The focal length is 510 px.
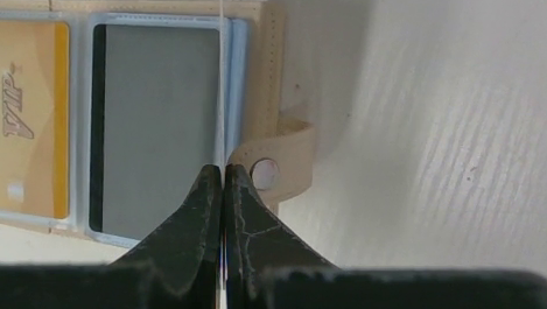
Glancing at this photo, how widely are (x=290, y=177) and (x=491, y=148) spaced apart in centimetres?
6.7

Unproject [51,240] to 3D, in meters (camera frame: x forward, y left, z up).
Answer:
(0.226, 0.102, -0.040)

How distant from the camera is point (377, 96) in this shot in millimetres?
180

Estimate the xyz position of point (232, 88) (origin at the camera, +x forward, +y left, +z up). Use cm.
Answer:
(18.2, 1.5, 2.4)

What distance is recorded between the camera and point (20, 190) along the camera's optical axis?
8.53 inches

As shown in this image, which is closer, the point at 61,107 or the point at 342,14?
the point at 342,14

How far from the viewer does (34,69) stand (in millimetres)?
204

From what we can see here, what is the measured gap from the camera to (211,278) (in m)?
0.071

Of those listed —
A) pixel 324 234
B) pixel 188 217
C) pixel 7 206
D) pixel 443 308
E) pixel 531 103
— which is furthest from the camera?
pixel 7 206

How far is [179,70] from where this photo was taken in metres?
0.185

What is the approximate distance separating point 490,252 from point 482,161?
0.104ft

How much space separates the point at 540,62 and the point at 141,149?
0.142m

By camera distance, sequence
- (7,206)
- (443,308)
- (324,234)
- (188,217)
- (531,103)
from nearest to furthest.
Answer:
(443,308)
(188,217)
(531,103)
(324,234)
(7,206)

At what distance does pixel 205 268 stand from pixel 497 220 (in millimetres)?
133

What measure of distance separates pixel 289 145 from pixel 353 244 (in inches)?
1.96

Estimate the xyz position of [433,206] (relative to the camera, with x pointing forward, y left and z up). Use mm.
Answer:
(182, -55, -18)

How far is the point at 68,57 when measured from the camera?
0.200 metres

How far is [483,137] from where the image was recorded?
0.174m

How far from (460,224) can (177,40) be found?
12.0 centimetres

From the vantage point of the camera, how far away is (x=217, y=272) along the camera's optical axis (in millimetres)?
77

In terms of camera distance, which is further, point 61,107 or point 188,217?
point 61,107

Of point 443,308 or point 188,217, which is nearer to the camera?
point 443,308

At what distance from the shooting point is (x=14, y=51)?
0.205 m
